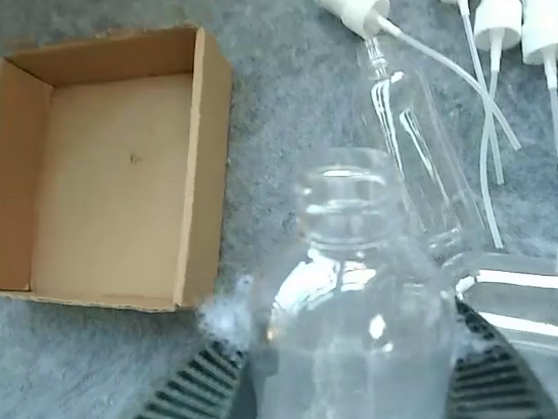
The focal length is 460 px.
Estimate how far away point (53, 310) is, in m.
0.308
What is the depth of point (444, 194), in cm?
24.1
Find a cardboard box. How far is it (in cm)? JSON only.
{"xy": [99, 184], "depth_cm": 30.7}
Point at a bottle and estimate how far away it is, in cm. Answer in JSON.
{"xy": [402, 125], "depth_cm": 25.2}
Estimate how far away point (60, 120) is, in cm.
32.4
